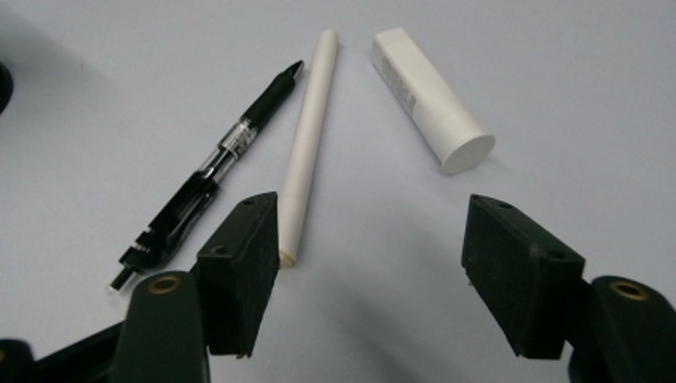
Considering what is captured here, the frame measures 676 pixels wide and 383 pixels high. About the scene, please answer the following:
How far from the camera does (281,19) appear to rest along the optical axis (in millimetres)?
232

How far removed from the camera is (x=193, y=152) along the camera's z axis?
0.178 meters

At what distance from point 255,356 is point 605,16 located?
29.7 centimetres

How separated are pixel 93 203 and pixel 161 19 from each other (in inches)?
5.48

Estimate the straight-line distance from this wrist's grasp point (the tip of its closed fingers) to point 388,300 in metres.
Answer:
0.050

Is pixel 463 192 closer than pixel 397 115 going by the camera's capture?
Yes

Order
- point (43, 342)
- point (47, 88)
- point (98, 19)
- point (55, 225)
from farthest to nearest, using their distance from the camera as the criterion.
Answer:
point (98, 19)
point (47, 88)
point (55, 225)
point (43, 342)

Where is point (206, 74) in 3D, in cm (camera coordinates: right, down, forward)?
(-7.8, -7.0, 20.6)

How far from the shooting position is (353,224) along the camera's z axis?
158 millimetres

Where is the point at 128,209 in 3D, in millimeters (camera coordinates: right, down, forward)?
(-98, 9, 162)

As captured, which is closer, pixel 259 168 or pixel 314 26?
pixel 259 168

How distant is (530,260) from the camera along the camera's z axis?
7.1 cm

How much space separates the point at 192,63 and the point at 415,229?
6.52 inches

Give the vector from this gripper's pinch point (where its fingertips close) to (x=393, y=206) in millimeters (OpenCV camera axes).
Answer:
(17, 1, 51)

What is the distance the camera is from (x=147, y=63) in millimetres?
211

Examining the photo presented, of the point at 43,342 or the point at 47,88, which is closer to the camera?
the point at 43,342

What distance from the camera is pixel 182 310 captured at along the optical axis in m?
0.060

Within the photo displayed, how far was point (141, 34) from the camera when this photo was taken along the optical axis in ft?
0.737

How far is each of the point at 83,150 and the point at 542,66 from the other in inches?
10.42

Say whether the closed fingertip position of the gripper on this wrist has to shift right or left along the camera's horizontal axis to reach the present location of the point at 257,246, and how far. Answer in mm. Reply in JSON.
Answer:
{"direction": "left", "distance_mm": 28}

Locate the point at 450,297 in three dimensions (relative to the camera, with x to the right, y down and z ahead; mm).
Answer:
(47, 44, 143)

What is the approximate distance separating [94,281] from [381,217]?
0.127 meters

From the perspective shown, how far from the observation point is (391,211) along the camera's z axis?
162 mm

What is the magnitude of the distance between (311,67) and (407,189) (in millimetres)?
91

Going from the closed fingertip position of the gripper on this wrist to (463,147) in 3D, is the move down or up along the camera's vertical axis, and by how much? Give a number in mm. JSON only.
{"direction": "up", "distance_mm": 26}

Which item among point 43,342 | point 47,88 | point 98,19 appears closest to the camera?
point 43,342

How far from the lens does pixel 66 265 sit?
5.86 inches
